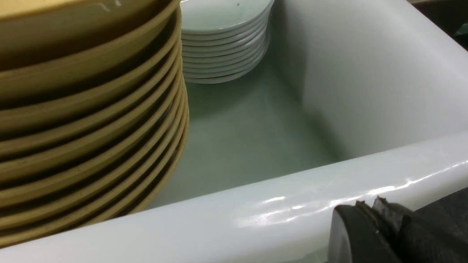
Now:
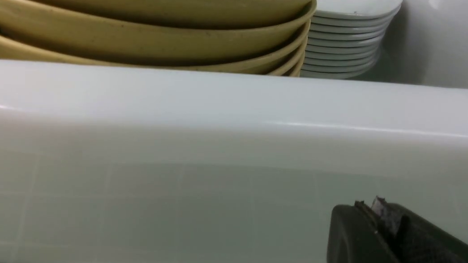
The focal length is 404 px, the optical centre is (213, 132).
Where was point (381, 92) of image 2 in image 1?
[225, 203]
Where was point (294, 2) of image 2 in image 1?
[149, 105]
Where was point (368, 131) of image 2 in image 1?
[215, 253]
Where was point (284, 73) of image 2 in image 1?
[165, 146]
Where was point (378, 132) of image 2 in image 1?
[223, 253]
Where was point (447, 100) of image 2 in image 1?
[277, 193]
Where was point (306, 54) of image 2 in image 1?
[200, 66]
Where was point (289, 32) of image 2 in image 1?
[155, 122]
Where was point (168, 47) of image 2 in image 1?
[44, 192]
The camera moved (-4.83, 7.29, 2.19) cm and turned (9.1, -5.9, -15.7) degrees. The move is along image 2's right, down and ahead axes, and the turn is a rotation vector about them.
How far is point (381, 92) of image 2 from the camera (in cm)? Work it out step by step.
In image 1: (225, 203)
Lens distortion: small
Without the rotation = (225, 203) rotated by (-9.1, 5.9, 15.7) degrees = (238, 278)
Disparity in y = 278 - 92 = 186 px
Pixels from centre = 278 - 132 = 146 px
Depth = (focal length · move down - pixels from centre · move ahead) / disparity = (404 · 7.29 - 146 · 2.19) / 186 = (2945.16 - 319.74) / 186 = 2625.42 / 186 = 14.1 cm
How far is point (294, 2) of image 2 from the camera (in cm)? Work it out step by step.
In image 1: (149, 105)
Lens distortion: small
Without the rotation = (149, 105) rotated by (-9.1, 5.9, 15.7) degrees = (192, 158)
Disparity in y = 158 - 2 = 156 px
Pixels from centre = 158 - 132 = 26 px
Depth = (focal length · move down - pixels from centre · move ahead) / disparity = (404 · 7.29 - 26 · 2.19) / 156 = (2945.16 - 56.94) / 156 = 2888.22 / 156 = 18.5 cm
